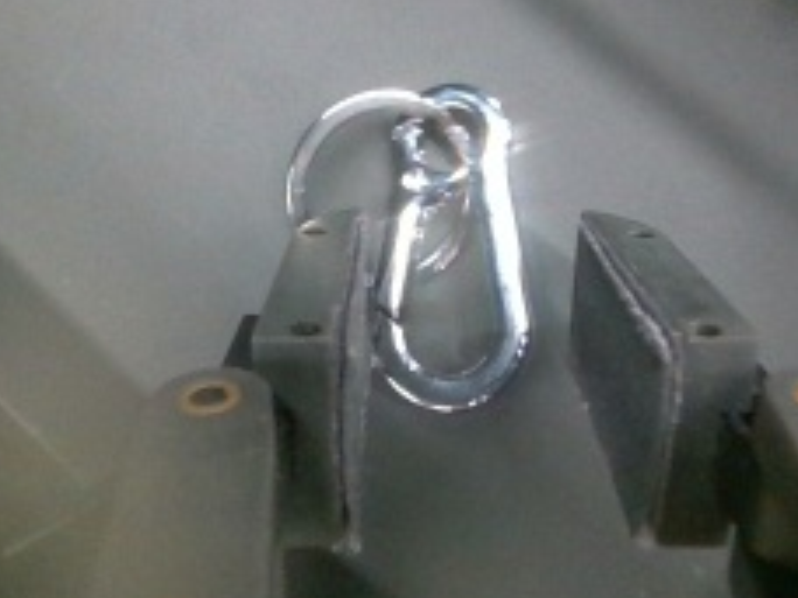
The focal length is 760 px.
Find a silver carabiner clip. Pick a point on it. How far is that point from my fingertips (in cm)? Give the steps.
Where the fingertips would meet: at (464, 274), depth: about 11.2 cm
Silver carabiner clip: at (463, 187), depth: about 10.6 cm
Forward = object depth - fingertip depth = 10.6 - 11.2 = -0.6 cm
Right of the fingertips: about -0.1 cm
Down from the fingertips: about -1.2 cm
Straight-line distance = sqrt(forward^2 + right^2 + down^2) = sqrt((-0.6)^2 + (-0.1)^2 + (-1.2)^2) = 1.3 cm
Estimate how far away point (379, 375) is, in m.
0.118
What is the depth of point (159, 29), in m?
0.123
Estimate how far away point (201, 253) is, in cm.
12.1
